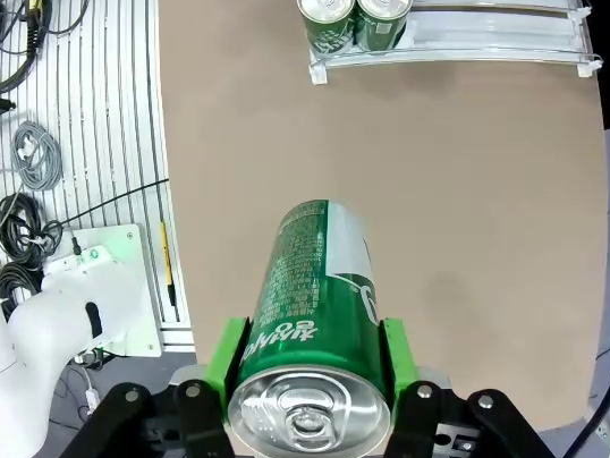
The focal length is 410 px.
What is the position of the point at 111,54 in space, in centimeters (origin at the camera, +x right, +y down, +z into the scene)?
(-34.9, -31.4, 63.1)

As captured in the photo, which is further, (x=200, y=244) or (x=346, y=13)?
(x=200, y=244)

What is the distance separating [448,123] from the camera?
0.463m

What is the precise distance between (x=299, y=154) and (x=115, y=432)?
0.432m

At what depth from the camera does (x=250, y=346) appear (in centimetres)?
12.0

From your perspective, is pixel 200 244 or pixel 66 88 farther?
pixel 66 88

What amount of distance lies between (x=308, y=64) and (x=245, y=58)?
0.267 feet

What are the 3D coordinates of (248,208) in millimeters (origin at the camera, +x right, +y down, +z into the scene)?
(-71, -26, 509)

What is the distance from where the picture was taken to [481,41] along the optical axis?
43.8 centimetres

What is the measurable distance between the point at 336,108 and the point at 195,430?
44.0 cm

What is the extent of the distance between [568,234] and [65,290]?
716 mm

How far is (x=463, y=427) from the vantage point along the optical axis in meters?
0.089

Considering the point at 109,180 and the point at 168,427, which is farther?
the point at 109,180

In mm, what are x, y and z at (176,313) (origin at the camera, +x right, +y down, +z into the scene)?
(-229, 150, 690)

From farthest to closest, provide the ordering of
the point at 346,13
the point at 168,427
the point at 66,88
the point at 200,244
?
1. the point at 66,88
2. the point at 200,244
3. the point at 346,13
4. the point at 168,427

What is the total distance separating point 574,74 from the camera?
0.430 metres

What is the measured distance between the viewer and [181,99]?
1.633ft

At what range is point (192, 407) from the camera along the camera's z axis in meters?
0.094

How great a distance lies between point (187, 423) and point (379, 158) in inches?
16.90

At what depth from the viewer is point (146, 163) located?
0.654m

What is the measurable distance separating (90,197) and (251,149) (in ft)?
1.224

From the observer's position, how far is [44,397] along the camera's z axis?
40.8 centimetres

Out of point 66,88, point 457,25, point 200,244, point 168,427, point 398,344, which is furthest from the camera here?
point 66,88
